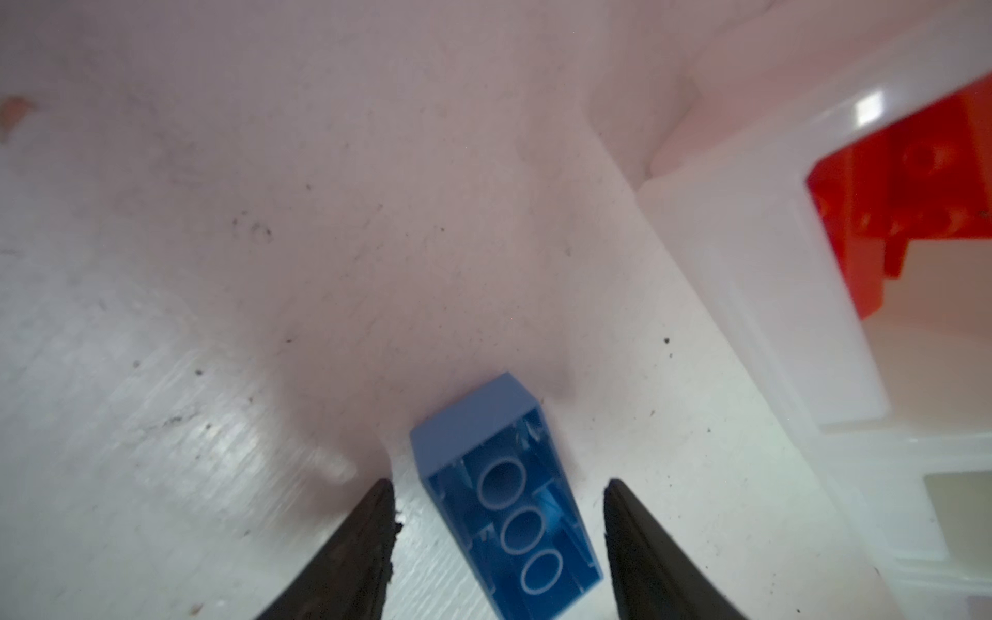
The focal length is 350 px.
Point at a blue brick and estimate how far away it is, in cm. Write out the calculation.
Pixel: (483, 448)
Edge pixels: (455, 537), (564, 475)
Size in the image = √((564 − 455)² + (537 − 475)²) = 125 px
Real size ≈ 3.1 cm
Distance from the camera = focal length × real size ÷ size in the image = 350 × 3.1 ÷ 125 = 8.7 cm
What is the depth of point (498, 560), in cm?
9.3
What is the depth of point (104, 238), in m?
0.067
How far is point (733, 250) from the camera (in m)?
0.083
